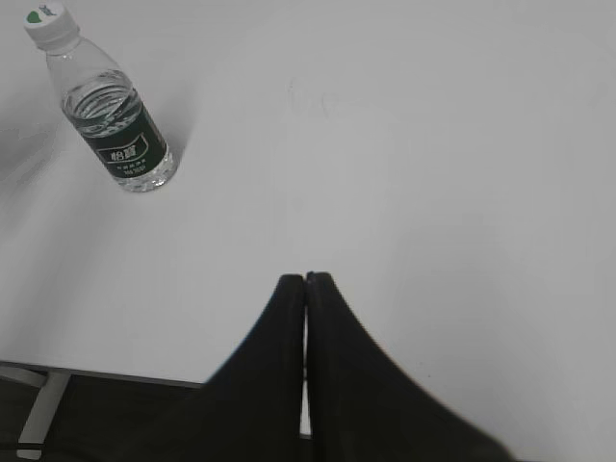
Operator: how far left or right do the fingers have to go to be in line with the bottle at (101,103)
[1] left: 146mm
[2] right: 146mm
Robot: 1
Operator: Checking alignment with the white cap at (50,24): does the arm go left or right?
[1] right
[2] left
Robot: 2
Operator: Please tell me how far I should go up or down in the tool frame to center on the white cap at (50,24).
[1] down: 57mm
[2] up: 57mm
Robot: 2
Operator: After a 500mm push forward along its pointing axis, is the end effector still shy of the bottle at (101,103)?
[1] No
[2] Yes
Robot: 1
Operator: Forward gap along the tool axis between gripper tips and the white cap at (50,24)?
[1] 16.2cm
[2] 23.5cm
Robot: 2
